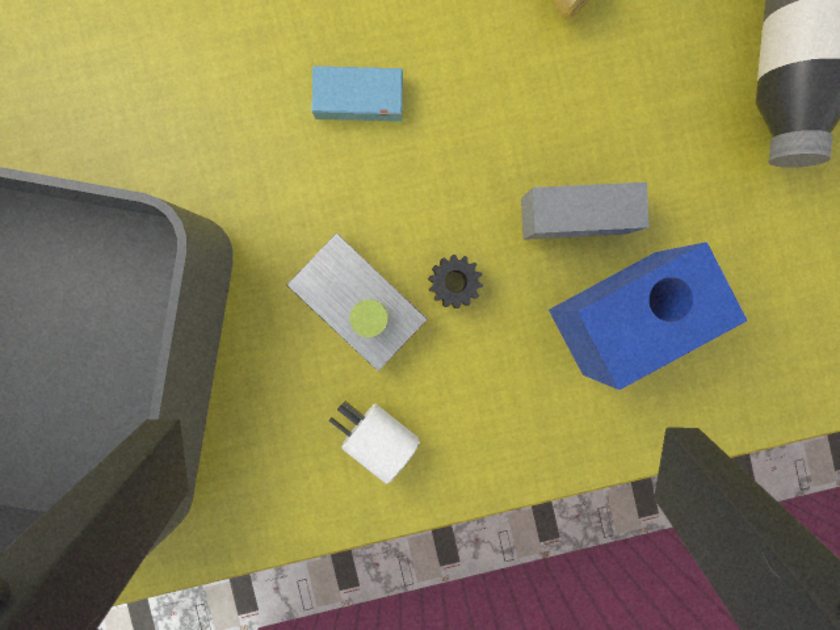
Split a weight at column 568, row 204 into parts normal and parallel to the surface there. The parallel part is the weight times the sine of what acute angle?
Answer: roughly 0 degrees
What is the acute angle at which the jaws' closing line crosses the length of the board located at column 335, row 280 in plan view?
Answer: roughly 43 degrees
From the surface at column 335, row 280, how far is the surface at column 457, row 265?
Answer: roughly 7.3 centimetres
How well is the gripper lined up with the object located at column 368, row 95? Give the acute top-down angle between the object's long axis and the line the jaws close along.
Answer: roughly 0 degrees
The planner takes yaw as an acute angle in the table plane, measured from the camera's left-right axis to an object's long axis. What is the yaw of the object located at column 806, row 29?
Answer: roughly 85 degrees
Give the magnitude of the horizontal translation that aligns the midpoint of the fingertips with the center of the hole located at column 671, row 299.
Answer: roughly 13.9 centimetres
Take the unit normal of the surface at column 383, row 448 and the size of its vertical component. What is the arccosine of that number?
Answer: roughly 1 degree
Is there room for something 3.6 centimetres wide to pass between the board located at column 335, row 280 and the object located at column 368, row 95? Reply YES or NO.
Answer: YES
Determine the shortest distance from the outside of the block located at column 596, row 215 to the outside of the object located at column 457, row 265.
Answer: roughly 3.6 centimetres
